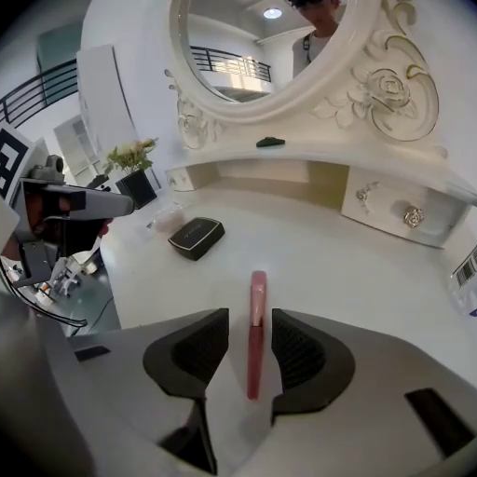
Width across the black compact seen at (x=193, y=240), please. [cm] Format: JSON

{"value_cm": 6.5}

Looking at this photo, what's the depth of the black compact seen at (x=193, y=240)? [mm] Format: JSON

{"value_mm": 175}

